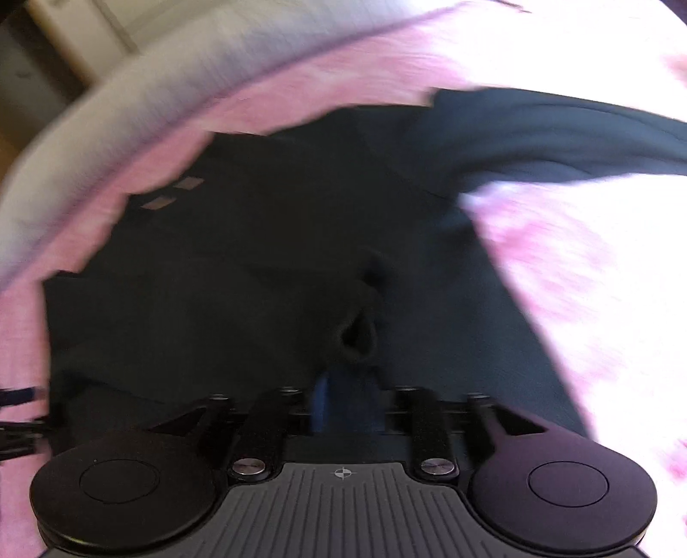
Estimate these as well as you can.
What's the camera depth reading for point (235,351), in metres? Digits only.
0.209

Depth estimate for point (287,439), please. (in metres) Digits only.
0.073

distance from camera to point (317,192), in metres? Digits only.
0.275

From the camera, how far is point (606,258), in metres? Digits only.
0.169

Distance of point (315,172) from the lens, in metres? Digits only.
0.287

